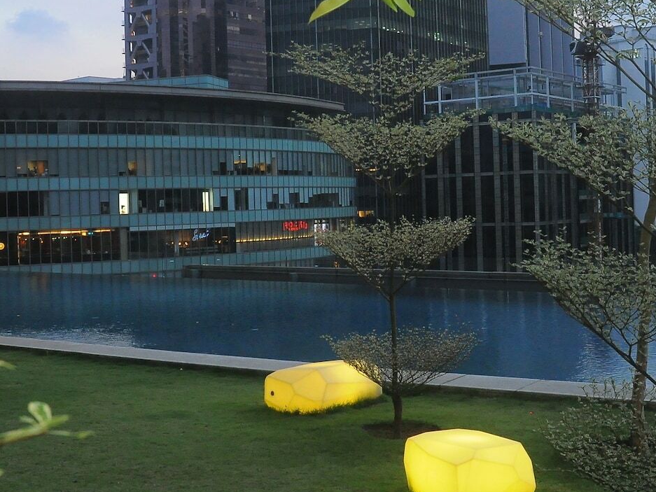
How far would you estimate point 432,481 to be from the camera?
7.23 m

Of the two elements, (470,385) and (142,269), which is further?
(142,269)

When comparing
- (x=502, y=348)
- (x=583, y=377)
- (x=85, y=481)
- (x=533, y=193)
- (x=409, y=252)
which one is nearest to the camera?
(x=85, y=481)

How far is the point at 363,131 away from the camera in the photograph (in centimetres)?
1123

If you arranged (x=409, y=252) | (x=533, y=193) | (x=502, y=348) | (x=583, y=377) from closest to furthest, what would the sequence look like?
(x=409, y=252), (x=583, y=377), (x=502, y=348), (x=533, y=193)

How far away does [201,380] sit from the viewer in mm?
12676

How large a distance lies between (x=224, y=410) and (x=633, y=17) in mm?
5861

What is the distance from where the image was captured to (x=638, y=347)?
25.2 ft

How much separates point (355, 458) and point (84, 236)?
2409 inches

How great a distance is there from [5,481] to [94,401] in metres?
3.35

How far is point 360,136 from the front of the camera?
11215 mm

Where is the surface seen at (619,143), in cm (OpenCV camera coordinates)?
(219, -78, 729)

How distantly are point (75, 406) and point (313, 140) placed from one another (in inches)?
2698

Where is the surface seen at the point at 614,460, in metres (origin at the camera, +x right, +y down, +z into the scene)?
(1.70, 1.27, 5.86)

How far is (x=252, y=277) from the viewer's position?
104 ft

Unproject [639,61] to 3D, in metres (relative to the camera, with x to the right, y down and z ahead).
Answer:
(3.08, -1.83, 9.53)

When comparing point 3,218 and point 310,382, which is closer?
point 310,382

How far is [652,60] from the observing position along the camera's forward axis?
9.09 meters

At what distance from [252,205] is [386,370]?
2600 inches

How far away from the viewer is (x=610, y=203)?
8076 mm

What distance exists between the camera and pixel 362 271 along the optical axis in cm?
1094

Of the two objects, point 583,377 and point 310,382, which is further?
point 583,377

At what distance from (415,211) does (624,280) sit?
59.9m
